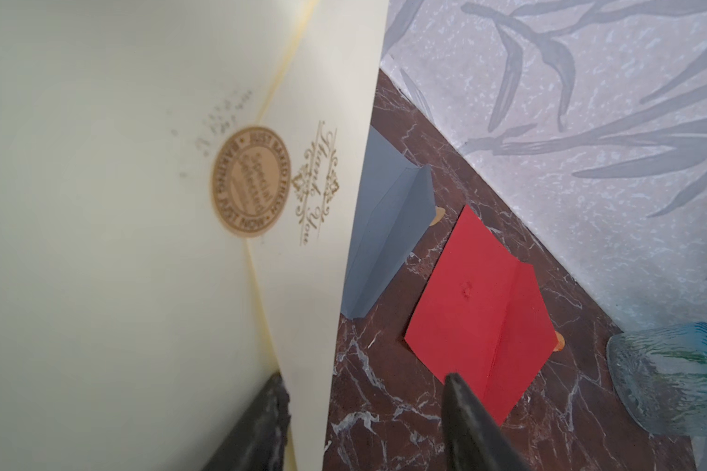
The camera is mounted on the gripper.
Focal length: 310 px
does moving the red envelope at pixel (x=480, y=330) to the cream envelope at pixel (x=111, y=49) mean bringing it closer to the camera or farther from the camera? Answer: closer
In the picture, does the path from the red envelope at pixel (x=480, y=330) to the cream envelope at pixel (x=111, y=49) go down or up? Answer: up
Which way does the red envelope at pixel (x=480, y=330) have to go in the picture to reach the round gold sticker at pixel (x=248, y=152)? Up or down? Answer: up
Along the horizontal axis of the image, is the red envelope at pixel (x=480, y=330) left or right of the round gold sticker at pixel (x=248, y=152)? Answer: right
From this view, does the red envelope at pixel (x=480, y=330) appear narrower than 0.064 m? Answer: no
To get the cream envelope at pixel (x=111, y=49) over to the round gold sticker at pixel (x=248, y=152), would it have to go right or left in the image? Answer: right
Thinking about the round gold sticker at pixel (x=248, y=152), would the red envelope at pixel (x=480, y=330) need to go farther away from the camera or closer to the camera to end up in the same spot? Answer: closer
